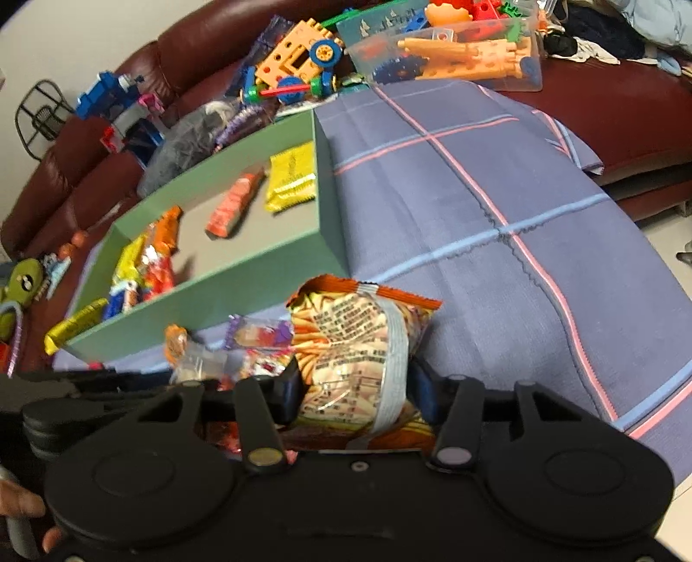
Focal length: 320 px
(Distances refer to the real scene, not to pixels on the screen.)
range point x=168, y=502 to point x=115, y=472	15 mm.
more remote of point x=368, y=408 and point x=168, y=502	Point x=368, y=408.
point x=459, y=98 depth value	394 mm.
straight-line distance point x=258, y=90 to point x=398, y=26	412 mm.
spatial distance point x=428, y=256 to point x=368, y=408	147 mm.
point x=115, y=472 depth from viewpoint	40 mm.
